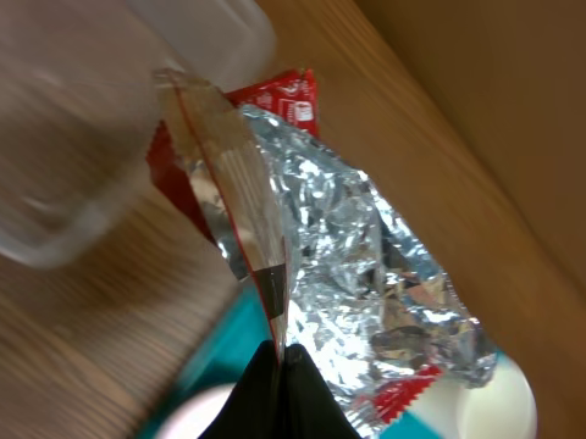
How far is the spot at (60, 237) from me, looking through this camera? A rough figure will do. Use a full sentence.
The camera's distance to the spot at (60, 237) comes out to 265 mm.

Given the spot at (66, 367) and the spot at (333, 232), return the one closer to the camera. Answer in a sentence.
Of the spot at (66, 367) and the spot at (333, 232), the shallower in depth is the spot at (333, 232).

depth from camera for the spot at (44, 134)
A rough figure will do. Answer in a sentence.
From where the picture was taken, the spot at (44, 134) is about 265 mm away.

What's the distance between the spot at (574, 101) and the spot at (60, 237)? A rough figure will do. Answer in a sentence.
The 3D distance between the spot at (574, 101) and the spot at (60, 237) comes to 402 mm.

